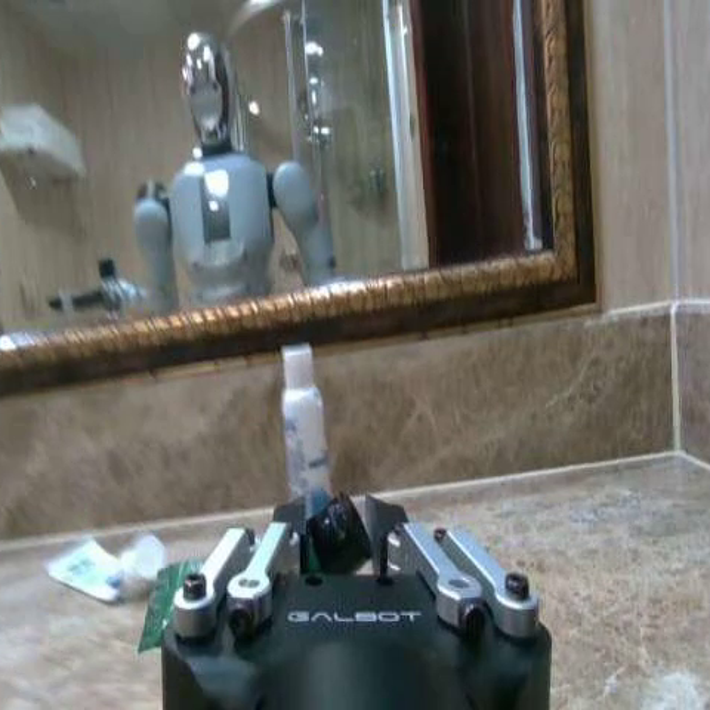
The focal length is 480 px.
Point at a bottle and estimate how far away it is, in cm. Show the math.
Position in the image: (303, 414)
Opposite edges: (286, 433), (323, 430)
Apparent size = √((323 − 286)² + (433 − 430)²) = 37 px
Physical size ≈ 3.4 cm
Distance = focal length × physical size / apparent size = 480 × 3.4 / 37 = 44.1 cm
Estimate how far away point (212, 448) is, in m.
0.54
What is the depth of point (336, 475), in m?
0.53
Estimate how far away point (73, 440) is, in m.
0.55
